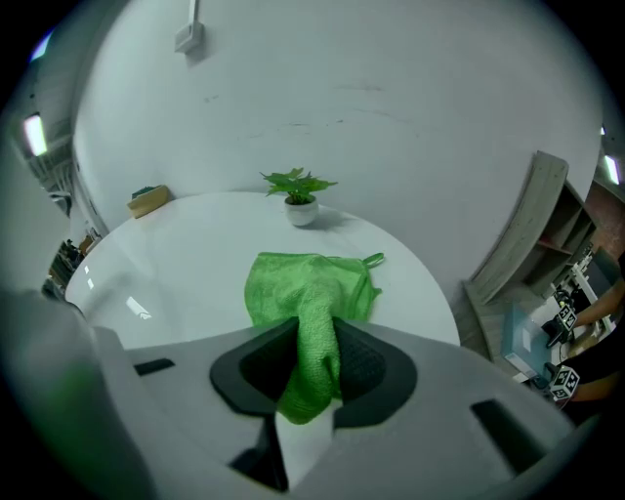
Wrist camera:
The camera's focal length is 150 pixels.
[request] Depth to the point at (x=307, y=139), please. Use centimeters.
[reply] 33.4
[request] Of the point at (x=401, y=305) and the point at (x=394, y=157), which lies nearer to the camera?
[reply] point at (x=401, y=305)
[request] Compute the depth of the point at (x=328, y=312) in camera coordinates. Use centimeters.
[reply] 10.2
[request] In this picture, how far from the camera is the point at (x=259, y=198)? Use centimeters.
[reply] 38.8
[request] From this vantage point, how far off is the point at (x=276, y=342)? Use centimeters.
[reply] 7.4
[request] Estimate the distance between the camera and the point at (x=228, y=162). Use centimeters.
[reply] 40.3
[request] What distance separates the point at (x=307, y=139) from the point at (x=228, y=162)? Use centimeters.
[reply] 27.4
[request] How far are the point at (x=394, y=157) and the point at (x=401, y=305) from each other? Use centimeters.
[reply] 36.3
